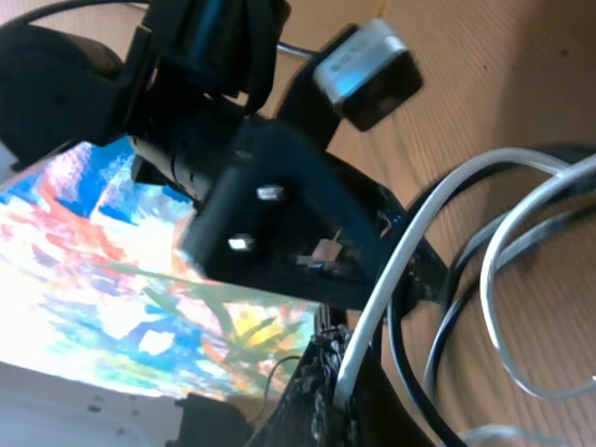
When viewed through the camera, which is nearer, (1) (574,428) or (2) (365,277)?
(2) (365,277)

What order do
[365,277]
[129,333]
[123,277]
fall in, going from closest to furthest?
[365,277] < [123,277] < [129,333]

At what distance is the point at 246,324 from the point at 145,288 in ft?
1.011

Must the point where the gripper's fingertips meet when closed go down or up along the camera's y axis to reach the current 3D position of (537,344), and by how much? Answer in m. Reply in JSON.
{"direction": "down", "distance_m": 0.027}

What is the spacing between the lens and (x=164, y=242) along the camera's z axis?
995 millimetres

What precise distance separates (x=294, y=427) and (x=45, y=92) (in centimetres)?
19.4

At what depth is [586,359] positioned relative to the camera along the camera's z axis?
0.166m

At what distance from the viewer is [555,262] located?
0.193m

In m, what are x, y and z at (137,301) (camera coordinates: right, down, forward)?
(-0.445, 0.216, 1.159)

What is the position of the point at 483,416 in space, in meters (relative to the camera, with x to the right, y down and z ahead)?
(0.107, 0.111, 0.223)

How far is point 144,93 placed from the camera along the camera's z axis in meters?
0.204

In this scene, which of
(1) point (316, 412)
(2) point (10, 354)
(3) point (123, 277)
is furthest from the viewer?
(2) point (10, 354)

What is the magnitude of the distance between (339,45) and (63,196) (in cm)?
88.4

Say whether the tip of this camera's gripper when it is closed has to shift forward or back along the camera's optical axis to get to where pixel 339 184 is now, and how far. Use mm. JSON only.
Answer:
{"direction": "forward", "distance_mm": 47}

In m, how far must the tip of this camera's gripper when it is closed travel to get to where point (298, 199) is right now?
0.068

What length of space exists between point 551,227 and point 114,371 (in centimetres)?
154.5

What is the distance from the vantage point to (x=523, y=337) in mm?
205

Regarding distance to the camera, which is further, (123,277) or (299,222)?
(123,277)

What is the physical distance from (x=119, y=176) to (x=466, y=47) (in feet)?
2.433

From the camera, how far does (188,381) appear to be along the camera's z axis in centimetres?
148.1

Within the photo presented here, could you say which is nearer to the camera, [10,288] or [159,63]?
[159,63]

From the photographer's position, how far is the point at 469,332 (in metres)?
0.249

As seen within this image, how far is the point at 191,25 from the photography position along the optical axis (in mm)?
192

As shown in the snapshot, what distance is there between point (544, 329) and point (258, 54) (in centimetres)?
19.8

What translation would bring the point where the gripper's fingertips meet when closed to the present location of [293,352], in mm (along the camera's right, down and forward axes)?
(-19, 390, 1243)

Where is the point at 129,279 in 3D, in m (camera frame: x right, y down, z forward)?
(-0.439, 0.148, 1.094)

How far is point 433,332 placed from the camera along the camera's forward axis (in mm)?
291
